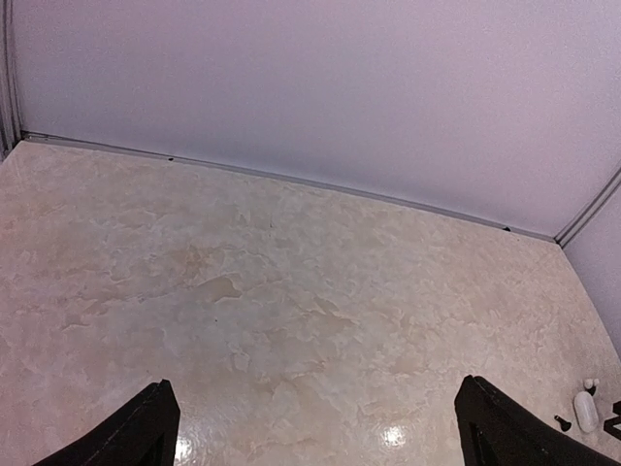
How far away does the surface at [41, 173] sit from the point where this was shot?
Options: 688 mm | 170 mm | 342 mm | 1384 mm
342 mm

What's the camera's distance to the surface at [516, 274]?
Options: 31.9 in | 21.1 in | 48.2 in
21.1 in

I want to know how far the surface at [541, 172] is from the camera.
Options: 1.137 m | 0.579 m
0.579 m

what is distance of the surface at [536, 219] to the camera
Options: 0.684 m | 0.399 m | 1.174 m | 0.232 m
0.684 m

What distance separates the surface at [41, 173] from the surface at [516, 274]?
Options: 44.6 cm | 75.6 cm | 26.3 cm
75.6 cm

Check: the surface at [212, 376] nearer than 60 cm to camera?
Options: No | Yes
Yes

